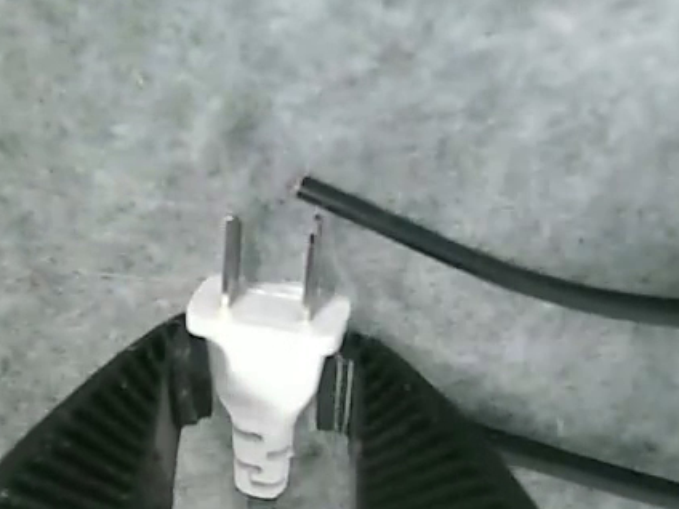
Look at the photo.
The segment joining the plug at (265, 343) and the point at (101, 432) has a length of 1.1 in.
The camera is separated from the plug at (265, 343) by 4.4 in.
The Euclidean distance from the point at (498, 221) to the point at (601, 189) measures 0.6 in.
The point at (498, 221) lies at roughly 4.4 in from the camera.
Checking the point at (221, 228) against the point at (101, 432), the one with less depth is the point at (101, 432).
Measured from the camera, the point at (626, 266) is 4.5 in away.
The distance from the camera to the point at (503, 319) comes out to 4.7 in.
The estimated depth of the point at (473, 84) from the camera is 4.0 in.
